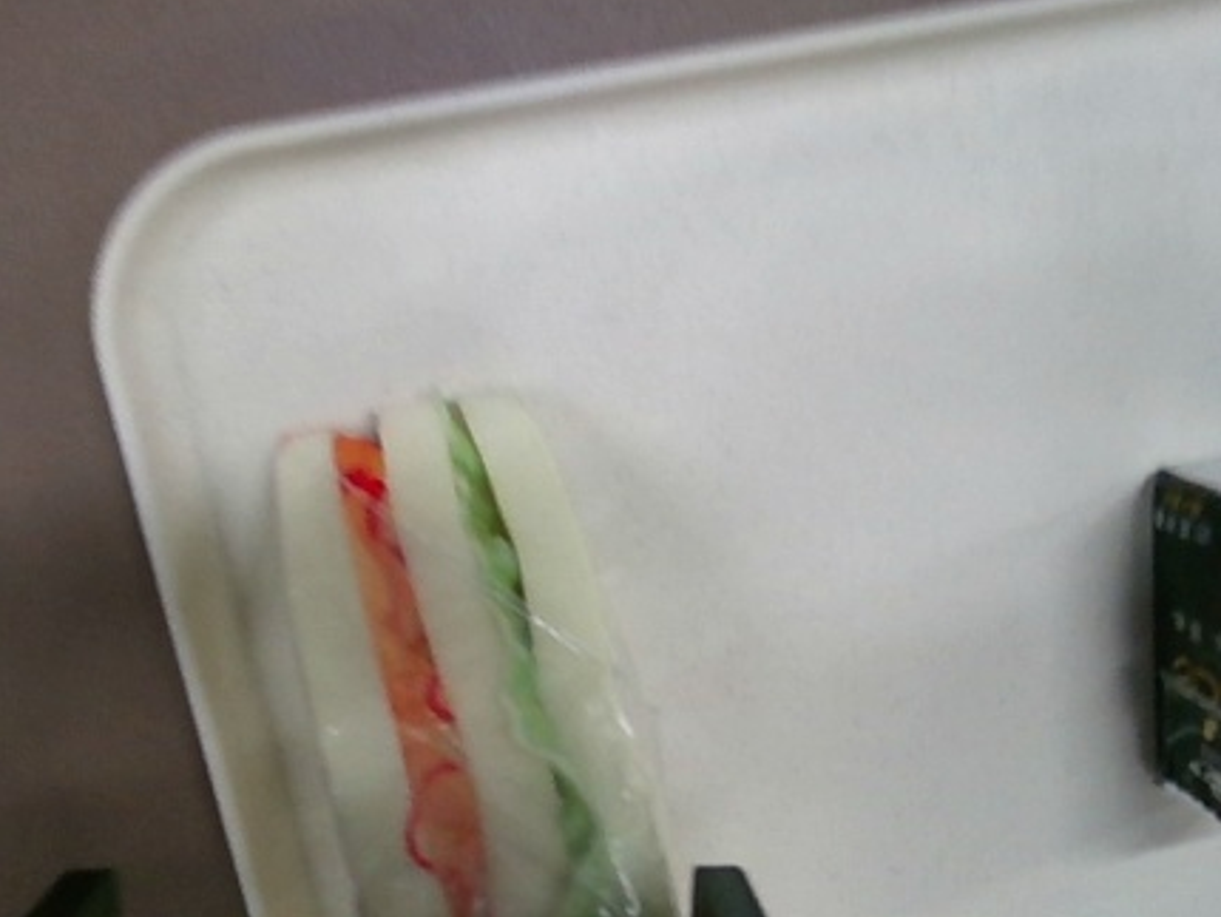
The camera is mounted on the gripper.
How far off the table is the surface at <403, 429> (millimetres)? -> 18
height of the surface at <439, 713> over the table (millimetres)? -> 63
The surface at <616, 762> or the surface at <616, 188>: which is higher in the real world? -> surface at <616, 762>
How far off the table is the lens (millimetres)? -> 217
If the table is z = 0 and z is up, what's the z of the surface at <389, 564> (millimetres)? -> 41
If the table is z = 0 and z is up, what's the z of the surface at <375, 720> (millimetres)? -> 61
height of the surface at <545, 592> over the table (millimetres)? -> 52
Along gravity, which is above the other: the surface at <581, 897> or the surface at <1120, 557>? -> surface at <581, 897>
